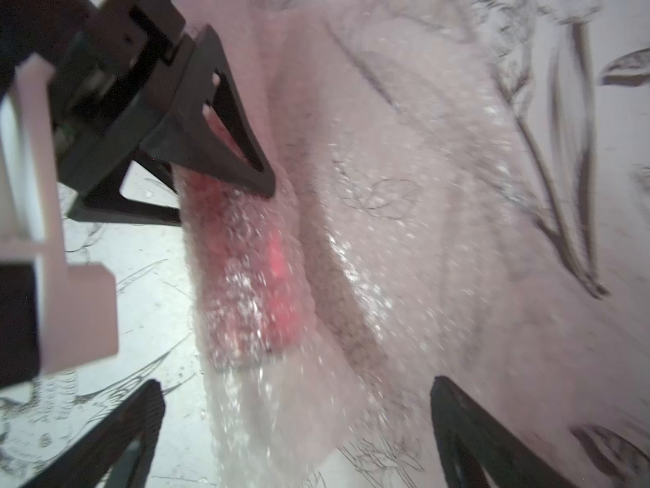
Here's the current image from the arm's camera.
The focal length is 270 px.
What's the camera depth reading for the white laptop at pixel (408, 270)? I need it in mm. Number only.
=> White laptop not found.
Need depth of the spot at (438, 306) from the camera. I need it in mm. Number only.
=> 195
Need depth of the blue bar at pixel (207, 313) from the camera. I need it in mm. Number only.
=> No blue bar visible.
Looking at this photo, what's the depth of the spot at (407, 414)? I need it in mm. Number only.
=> 184
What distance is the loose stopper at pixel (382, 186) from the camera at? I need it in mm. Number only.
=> No loose stopper in this image.
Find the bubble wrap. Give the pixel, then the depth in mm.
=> (419, 253), 199 millimeters
